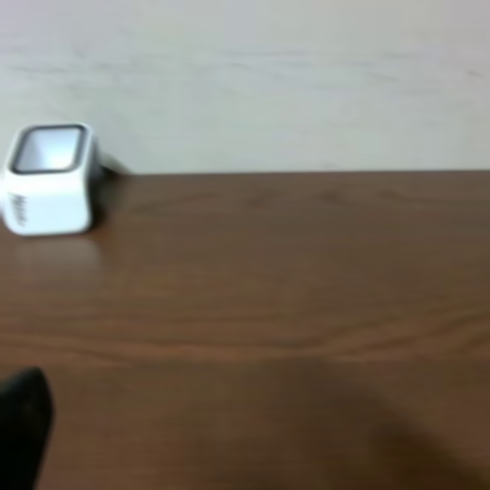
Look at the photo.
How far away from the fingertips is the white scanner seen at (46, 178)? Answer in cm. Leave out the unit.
43
